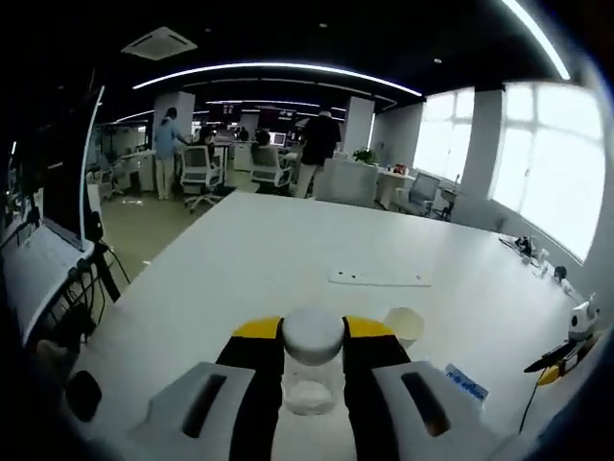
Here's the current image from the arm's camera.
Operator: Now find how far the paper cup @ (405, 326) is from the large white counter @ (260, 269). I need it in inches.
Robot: Straight line: 13.2 inches.
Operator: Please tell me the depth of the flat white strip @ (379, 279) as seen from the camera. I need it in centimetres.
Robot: Depth: 48.0 centimetres.
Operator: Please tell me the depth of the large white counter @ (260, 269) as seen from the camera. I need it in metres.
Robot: Depth: 0.458 metres.
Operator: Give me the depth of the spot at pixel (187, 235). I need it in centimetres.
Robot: I'd say 53.2 centimetres.
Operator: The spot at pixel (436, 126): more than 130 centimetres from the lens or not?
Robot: yes
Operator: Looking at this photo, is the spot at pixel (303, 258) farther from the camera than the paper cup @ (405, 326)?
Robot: yes
